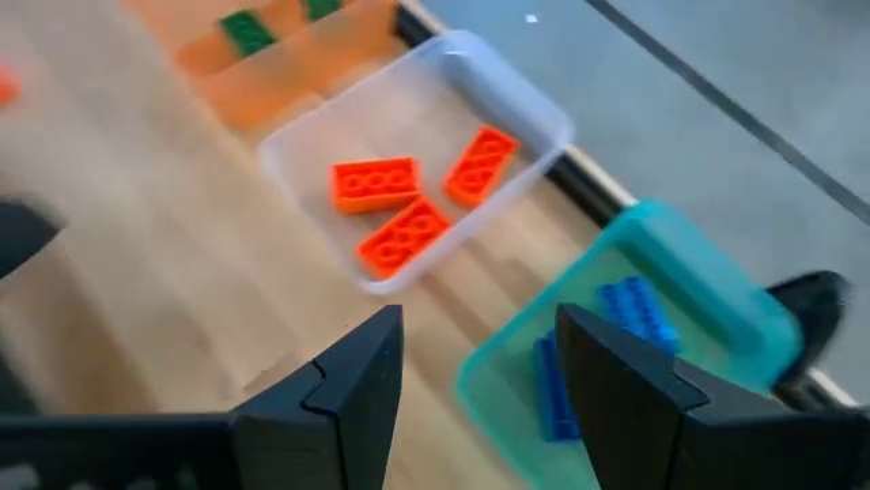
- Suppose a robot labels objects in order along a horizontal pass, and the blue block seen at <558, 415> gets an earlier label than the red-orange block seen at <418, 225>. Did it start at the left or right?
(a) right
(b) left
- (a) right
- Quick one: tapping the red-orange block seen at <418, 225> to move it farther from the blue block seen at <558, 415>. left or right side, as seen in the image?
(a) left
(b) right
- (b) right
